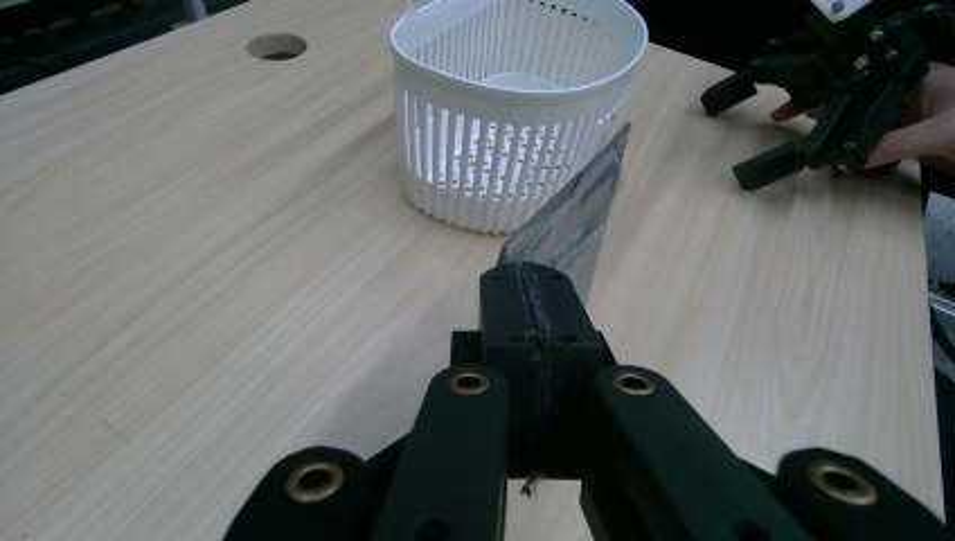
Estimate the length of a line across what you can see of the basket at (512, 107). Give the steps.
Real size ≈ 11.6 cm
Opposite edges: (397, 117), (613, 117)
Size in the image = 613 - 397 = 216 px
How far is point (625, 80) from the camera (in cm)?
25.0
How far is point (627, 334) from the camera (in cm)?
26.5
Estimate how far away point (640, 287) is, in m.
0.288
